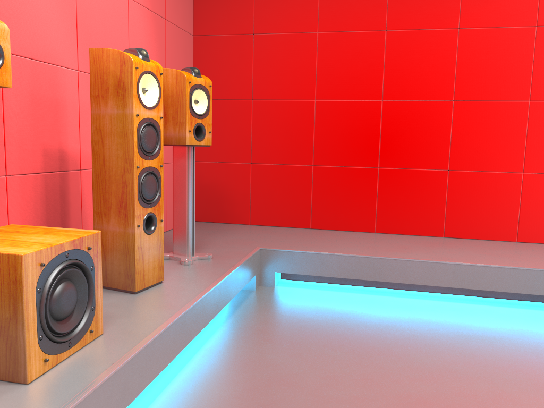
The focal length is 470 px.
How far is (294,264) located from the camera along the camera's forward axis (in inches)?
117

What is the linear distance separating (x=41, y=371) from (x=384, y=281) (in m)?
2.21

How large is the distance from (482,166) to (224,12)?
2270 millimetres

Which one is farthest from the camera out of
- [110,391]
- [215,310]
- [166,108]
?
[166,108]

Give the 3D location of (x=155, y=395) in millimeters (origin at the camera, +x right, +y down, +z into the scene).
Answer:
(-420, 690, 1698)

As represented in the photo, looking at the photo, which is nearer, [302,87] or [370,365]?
[370,365]

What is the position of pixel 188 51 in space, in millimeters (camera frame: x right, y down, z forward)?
(-652, -1193, 3692)

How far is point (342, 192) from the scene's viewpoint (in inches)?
143

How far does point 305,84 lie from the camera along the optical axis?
3606mm

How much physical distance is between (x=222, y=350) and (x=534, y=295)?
197cm

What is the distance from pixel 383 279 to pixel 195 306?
4.38ft

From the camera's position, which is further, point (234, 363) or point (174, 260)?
point (174, 260)

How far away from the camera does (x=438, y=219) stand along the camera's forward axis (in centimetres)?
351

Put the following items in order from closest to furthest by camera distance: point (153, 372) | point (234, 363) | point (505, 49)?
point (153, 372), point (234, 363), point (505, 49)

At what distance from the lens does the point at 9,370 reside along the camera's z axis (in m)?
1.27

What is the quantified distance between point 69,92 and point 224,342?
4.68 feet

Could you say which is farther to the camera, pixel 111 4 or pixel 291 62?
pixel 291 62

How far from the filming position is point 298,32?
11.7ft

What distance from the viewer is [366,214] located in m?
3.62

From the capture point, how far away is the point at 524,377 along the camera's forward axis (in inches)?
74.9

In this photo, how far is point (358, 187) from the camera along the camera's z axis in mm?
3607

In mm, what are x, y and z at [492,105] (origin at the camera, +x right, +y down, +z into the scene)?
(1561, -693, 3332)

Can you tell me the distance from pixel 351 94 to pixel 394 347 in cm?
202
